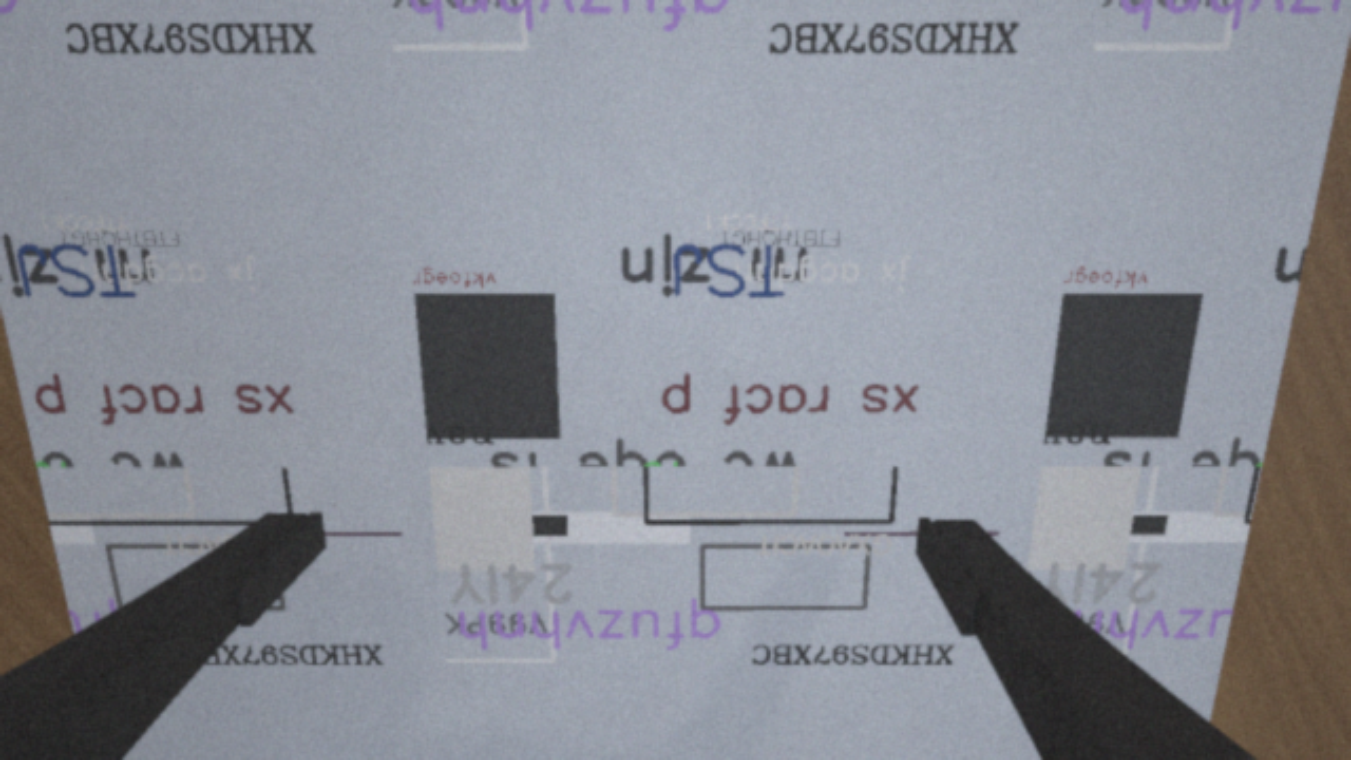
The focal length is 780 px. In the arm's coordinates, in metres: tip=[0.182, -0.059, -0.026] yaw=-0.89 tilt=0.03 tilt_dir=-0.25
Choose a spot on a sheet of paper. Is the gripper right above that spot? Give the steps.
Sheet of paper: pixel (655, 349)
Going straight down, the gripper lands at: (630, 458)
Error right in the picture ≈ 0.004 m
Error up in the picture ≈ 0.020 m
Picture right, in the arm's axes = (cos(yaw), sin(yaw)) = (cos(-0.89), sin(-0.89)) = (0.629, -0.777)
Picture up, in the arm's axes = (-sin(yaw), cos(yaw)) = (0.777, 0.629)
Move = error right * picture right + error up * picture up = 0.004 * (0.629, -0.777) + 0.020 * (0.777, 0.629) = (0.018, 0.009) m
New position = tip + move = (0.182, -0.059) + (0.018, 0.009) = (0.200, -0.050) m
Distance to move = sqrt(0.018^2 + 0.009^2) = 0.02012 m
Lined up (within 0.02 m)? 0.02012 >= 0.02, so no
